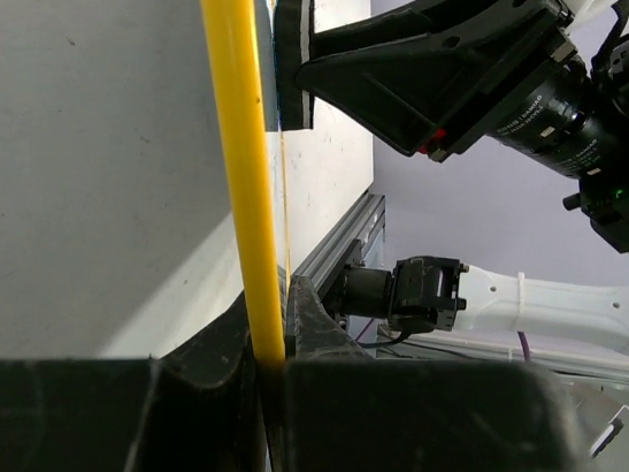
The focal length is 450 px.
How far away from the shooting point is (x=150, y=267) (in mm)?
236

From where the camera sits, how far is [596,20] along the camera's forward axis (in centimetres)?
63.8

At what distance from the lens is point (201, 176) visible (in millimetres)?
277

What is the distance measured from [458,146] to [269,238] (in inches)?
8.43

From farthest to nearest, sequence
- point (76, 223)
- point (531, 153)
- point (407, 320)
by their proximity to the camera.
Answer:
1. point (407, 320)
2. point (531, 153)
3. point (76, 223)

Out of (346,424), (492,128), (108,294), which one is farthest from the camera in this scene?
(492,128)

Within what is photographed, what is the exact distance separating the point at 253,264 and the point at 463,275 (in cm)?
48.6

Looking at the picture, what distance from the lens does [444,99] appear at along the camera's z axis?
240 mm

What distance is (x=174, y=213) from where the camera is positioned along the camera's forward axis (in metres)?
0.252

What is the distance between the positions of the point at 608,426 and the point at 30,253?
91.0cm

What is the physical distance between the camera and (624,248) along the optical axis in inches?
12.51

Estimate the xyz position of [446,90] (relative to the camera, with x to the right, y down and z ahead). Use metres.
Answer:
(0.069, -0.076, 0.237)

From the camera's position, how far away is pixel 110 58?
20.0 centimetres

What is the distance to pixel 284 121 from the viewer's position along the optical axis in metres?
0.255

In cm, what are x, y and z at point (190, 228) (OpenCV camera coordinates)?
(-7.4, -0.4, 26.9)

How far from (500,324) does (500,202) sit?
12.98 inches

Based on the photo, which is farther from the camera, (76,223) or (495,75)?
(495,75)

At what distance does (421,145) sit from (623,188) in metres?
0.138

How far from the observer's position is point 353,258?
2.076 feet

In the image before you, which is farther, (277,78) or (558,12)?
(277,78)

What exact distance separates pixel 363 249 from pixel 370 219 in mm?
65

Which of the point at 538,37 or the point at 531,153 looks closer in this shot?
the point at 538,37

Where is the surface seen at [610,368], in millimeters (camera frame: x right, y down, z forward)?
(522, 235, 806)
